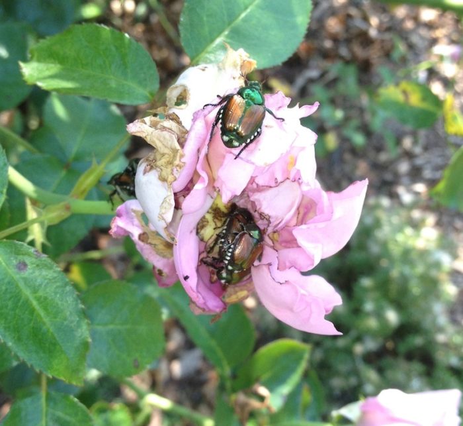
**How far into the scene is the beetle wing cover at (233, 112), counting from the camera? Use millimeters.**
139 millimeters

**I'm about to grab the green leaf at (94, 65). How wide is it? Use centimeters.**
1.4 centimeters

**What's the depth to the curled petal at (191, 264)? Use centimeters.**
14.1 centimeters

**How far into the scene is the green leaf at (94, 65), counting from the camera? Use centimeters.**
16.6 centimeters

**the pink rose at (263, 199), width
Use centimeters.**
4.7 centimeters

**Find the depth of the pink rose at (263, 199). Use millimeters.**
146 millimeters

